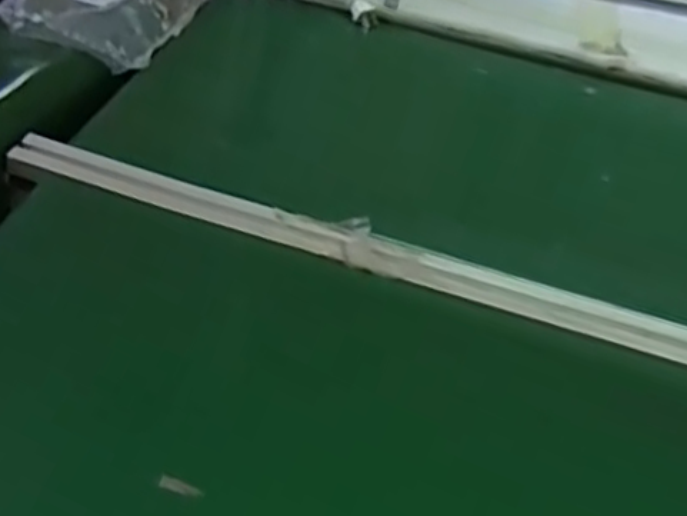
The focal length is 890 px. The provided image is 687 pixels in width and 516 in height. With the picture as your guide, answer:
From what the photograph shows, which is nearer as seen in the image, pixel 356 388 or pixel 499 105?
pixel 356 388

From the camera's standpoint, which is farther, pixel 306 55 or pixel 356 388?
pixel 306 55

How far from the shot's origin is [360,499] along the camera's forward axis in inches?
23.18

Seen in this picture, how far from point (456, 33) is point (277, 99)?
217 mm

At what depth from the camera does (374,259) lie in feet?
2.36

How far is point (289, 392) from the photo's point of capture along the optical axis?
0.58 meters

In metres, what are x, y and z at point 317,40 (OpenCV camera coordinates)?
(-0.032, -0.252, 1.053)

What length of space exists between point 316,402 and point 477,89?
56.3 centimetres

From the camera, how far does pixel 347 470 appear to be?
0.59 meters

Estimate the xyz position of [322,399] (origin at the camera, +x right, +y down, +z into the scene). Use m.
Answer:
(-0.015, 0.094, 0.588)

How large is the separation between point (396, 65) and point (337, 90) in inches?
2.86

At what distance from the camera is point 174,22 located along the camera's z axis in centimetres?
95.6

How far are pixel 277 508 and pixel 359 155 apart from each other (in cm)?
57.4

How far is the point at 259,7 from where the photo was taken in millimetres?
1069

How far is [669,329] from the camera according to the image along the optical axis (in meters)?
0.73

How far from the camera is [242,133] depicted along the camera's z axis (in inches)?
42.08

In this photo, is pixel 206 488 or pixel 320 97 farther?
pixel 320 97

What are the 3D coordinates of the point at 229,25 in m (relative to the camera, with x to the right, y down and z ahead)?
(-0.138, -0.277, 1.067)

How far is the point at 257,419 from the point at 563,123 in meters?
0.59

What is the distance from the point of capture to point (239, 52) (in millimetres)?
1072

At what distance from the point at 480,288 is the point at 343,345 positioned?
0.16 metres
